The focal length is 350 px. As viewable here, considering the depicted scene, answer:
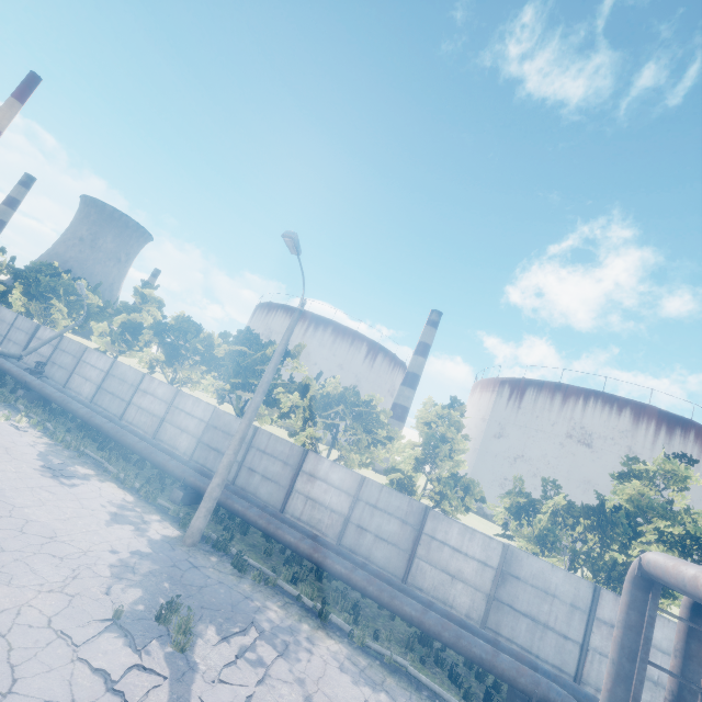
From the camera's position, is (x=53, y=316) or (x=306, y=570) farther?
(x=53, y=316)

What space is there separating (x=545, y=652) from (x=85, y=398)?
25.7 metres

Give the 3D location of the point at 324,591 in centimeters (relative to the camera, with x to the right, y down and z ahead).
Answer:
(-91, 815, 1188)

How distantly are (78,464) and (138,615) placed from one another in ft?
29.5

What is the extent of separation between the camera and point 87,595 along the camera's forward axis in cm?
729

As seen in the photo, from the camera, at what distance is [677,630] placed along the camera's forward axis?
750 cm

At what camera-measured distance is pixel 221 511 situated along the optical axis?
1514cm

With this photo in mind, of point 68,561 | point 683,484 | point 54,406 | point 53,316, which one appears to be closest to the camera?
point 68,561

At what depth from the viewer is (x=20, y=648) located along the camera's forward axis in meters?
5.66

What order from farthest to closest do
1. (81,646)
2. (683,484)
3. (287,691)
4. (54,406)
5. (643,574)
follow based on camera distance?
(54,406) → (683,484) → (643,574) → (287,691) → (81,646)

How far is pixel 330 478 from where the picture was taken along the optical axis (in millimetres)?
15422

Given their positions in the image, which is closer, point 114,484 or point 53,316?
point 114,484

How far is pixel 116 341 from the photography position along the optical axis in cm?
2912

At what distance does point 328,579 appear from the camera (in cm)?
1270

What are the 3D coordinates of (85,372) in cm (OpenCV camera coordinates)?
(-1689, 136, 2228)

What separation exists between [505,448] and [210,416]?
230 feet

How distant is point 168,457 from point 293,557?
674 centimetres

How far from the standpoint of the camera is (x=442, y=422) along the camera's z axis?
17.2 m

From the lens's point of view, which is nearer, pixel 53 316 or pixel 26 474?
pixel 26 474

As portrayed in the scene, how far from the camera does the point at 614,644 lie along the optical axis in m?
7.63

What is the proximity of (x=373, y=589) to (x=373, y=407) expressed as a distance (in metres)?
9.61

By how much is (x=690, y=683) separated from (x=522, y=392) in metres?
75.8

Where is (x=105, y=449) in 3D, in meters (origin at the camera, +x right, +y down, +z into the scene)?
(-11.80, 4.72, 16.89)
